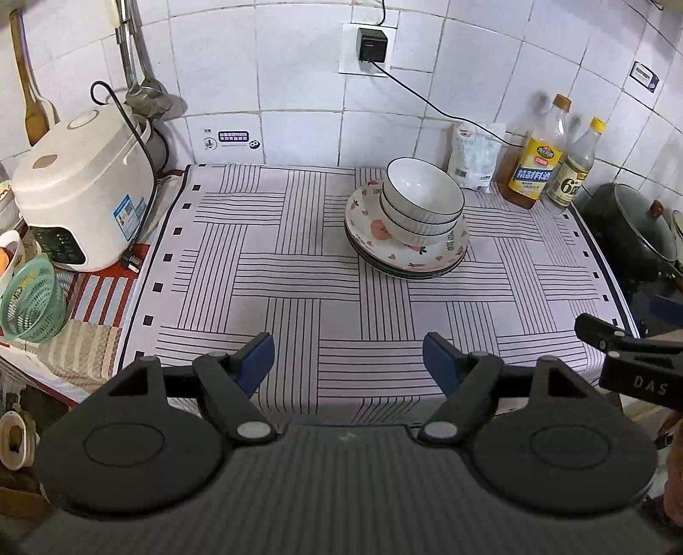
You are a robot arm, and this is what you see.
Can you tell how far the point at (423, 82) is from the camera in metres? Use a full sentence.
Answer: The range from the camera to the point at (423, 82) is 0.483m.
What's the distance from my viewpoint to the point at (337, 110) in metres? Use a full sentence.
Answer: The camera is separated from the point at (337, 110) by 0.530m.
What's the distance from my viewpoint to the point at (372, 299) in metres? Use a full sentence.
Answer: From the viewpoint of this photo, the point at (372, 299) is 0.454m away.
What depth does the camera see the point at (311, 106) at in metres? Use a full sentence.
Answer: From the lens, the point at (311, 106) is about 0.519m away.
